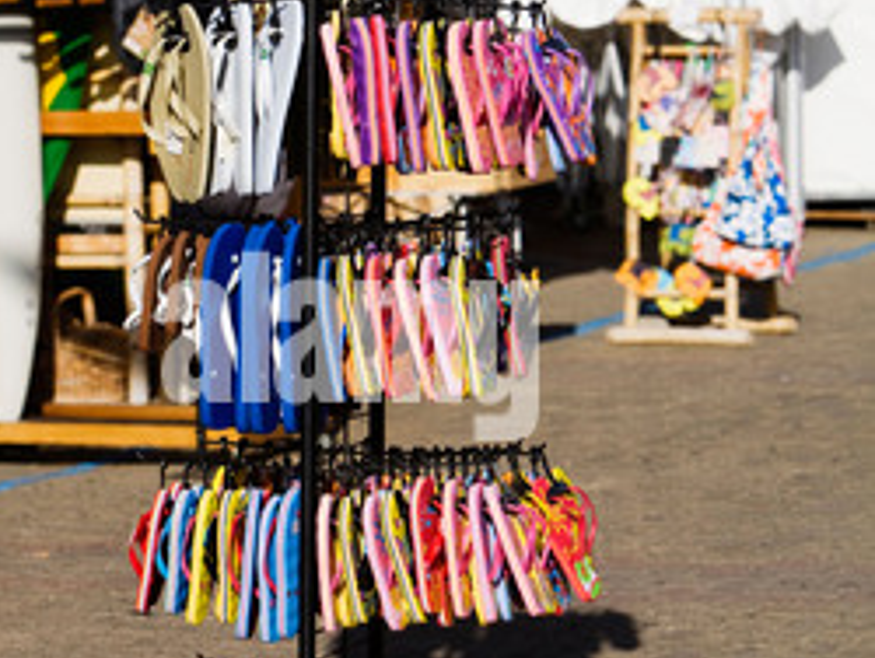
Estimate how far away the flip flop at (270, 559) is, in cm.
529.7
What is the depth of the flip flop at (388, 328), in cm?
521.1
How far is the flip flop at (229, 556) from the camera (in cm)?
533.6
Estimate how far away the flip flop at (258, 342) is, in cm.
519.9
